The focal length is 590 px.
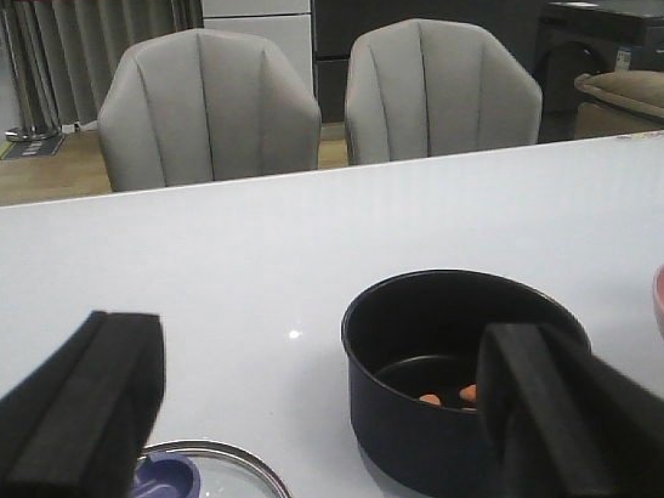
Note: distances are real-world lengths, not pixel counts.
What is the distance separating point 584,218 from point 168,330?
1.800 feet

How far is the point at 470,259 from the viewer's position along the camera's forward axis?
2.309ft

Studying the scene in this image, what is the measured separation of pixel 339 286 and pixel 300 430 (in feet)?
0.704

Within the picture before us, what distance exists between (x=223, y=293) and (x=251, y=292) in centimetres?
3.0

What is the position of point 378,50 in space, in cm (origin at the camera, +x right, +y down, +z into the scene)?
(11.0, -47.2, 140.0)

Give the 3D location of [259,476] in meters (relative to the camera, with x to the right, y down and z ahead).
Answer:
(-0.051, 0.158, 0.426)

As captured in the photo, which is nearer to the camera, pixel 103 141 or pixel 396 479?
pixel 396 479

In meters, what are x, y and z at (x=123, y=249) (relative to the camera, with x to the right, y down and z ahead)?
(-0.261, 0.001, 0.744)

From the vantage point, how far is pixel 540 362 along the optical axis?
98 millimetres

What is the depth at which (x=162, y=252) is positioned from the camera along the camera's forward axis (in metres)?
0.736

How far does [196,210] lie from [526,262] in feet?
1.474

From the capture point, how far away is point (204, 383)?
1.699ft

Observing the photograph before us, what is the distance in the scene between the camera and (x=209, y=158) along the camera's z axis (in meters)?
1.410

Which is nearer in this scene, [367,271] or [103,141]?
[367,271]

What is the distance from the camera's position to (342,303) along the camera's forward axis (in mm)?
624

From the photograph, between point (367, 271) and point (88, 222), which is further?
point (88, 222)

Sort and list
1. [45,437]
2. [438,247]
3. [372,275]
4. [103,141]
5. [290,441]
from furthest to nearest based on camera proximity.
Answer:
[103,141] > [438,247] > [372,275] > [290,441] > [45,437]

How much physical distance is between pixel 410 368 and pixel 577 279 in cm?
24.7

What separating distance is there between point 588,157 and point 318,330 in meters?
0.651

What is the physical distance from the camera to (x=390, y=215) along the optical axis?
0.816 m

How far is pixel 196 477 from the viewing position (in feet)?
1.183

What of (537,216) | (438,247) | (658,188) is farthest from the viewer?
(658,188)

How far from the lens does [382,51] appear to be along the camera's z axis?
4.605 feet
